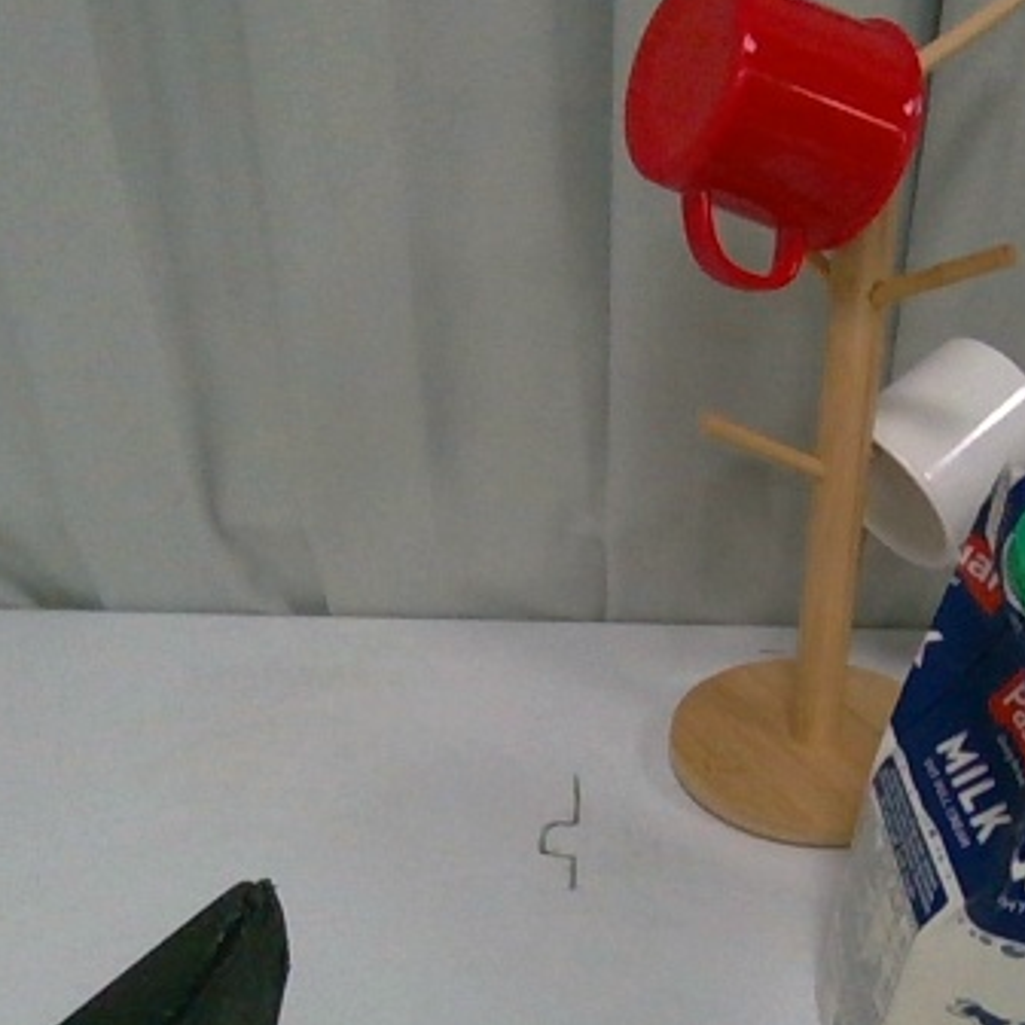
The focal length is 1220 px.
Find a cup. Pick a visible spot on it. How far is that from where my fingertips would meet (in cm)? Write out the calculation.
Where the fingertips would meet: pixel (757, 895), depth ≈ 10.2 cm
Cup: pixel (767, 102), depth ≈ 35.1 cm
Forward = object depth − fingertip depth = 35.1 − 10.2 = 24.9 cm
Right of the fingertips ≈ 2.5 cm
Down from the fingertips ≈ -17.7 cm
Total distance = √(forward² + right² + down²) = √(24.9² + 2.5² + (-17.7)²) = 30.7 cm
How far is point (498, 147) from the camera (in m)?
0.486
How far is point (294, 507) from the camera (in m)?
0.594
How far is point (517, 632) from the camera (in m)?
0.632
